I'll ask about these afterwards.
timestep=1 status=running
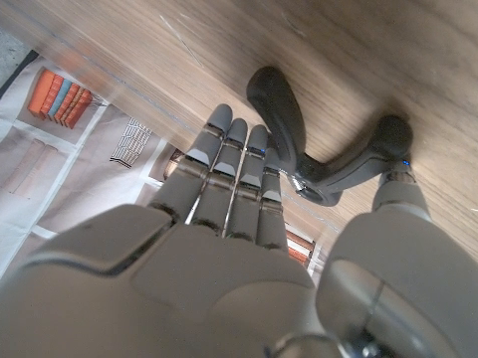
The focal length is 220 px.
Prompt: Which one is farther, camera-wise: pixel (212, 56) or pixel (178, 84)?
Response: Pixel (178, 84)

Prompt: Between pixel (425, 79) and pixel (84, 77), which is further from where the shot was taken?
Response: Pixel (84, 77)

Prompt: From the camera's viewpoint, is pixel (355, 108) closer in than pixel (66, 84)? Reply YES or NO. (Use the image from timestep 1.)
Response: YES

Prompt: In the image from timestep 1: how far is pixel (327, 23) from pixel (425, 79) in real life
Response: 45 mm

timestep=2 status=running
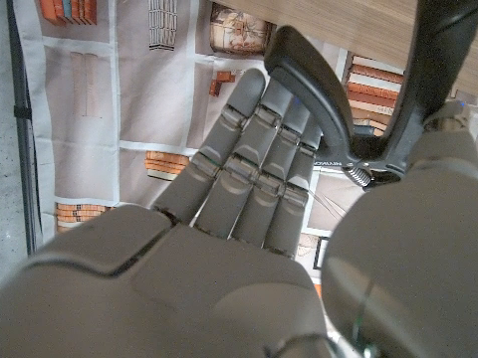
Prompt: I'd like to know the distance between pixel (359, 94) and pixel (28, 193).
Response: 898 mm

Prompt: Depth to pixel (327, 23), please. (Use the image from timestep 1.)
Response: 89 mm

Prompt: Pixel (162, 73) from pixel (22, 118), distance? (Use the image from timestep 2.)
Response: 376 mm

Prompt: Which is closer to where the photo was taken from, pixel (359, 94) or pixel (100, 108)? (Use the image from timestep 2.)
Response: Pixel (359, 94)

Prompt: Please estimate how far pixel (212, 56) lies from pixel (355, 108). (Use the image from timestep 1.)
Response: 104 mm

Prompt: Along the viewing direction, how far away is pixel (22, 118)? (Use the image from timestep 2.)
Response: 638 mm

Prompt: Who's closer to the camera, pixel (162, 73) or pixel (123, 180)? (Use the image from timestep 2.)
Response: Pixel (162, 73)

